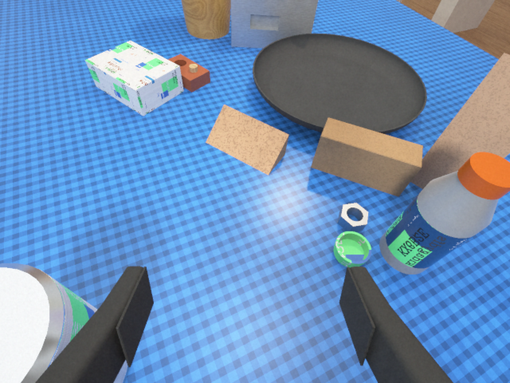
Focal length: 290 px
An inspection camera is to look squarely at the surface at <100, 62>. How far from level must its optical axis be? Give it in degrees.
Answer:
Roughly 89°
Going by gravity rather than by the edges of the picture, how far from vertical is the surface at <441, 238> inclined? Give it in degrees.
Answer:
Roughly 0°
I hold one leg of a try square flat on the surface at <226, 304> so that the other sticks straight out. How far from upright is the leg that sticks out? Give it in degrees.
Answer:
Roughly 0°
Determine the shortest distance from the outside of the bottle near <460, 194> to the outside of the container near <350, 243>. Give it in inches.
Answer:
Roughly 0.6 in
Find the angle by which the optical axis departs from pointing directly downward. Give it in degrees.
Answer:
Roughly 37°
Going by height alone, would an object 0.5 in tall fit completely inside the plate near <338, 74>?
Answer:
Yes
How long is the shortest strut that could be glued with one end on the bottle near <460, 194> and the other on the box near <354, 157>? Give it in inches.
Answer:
Roughly 1.7 in
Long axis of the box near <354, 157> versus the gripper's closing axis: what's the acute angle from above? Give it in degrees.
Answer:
Roughly 23°
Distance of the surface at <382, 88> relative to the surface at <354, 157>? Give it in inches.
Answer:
Roughly 7.9 in
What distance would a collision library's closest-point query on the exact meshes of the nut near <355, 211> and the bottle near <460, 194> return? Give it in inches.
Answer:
Roughly 0.7 in
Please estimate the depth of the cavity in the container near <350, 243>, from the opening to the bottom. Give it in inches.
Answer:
Roughly 0.4 in
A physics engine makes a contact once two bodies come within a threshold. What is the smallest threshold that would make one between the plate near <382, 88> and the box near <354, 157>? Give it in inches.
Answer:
Roughly 0.2 in
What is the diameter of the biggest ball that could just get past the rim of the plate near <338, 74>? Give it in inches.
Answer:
Roughly 9.5 in
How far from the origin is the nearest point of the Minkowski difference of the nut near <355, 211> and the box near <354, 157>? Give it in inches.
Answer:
Roughly 1.5 in
